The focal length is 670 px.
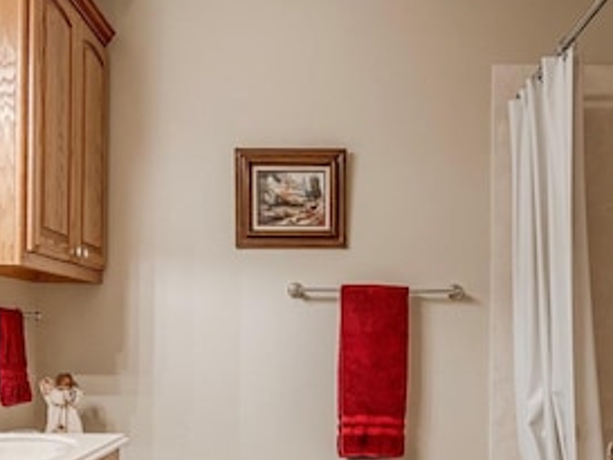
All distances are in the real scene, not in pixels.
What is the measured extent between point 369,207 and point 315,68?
57cm

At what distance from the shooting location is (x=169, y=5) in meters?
2.78

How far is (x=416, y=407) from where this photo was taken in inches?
99.4

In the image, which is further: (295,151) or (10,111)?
(295,151)

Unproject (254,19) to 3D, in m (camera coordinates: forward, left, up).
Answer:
(2.76, 0.19, 0.79)

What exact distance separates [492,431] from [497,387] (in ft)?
0.57

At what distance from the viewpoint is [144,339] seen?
2.59 m

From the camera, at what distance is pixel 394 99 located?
270 cm

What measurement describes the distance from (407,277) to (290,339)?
513mm

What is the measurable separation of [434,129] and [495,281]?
2.09 feet

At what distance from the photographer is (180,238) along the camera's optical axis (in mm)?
2646

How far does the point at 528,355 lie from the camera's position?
88.7 inches

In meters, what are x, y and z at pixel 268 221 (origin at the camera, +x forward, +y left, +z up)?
(2.61, 0.14, 0.02)

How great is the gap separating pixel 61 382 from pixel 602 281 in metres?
1.99

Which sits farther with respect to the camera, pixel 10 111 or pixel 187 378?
pixel 187 378

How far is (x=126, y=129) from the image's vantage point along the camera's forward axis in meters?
2.71

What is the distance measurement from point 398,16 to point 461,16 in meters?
0.24

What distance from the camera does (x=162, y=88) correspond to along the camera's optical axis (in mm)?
2731

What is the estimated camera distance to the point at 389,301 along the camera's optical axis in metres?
2.50

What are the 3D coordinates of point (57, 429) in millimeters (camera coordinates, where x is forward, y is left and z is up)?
(2385, 892, -726)

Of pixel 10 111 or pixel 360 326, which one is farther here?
pixel 360 326
